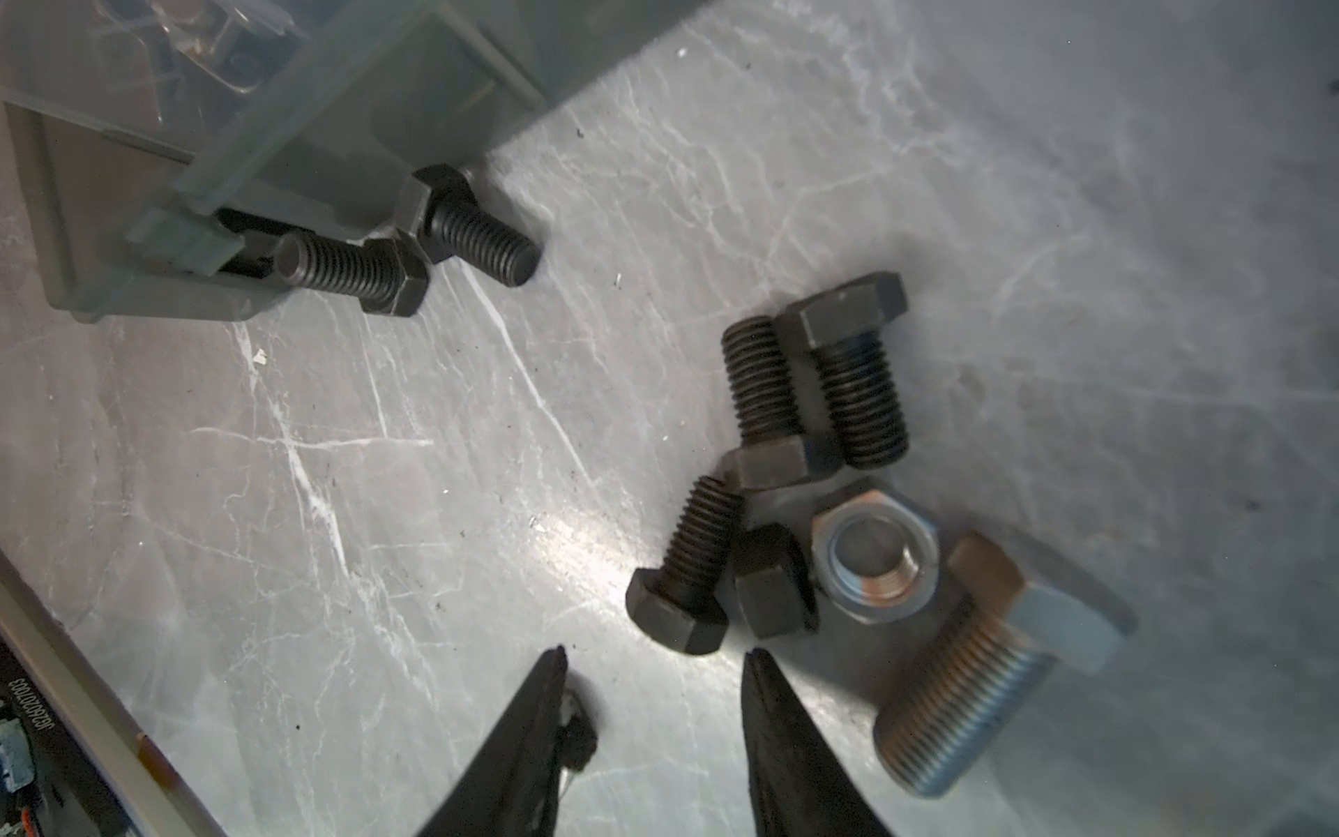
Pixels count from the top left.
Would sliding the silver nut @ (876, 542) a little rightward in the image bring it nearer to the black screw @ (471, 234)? no
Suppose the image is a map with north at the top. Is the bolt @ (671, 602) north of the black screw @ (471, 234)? no
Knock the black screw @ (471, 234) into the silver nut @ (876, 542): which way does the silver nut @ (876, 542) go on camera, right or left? right
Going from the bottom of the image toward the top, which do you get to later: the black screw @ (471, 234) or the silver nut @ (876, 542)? the black screw
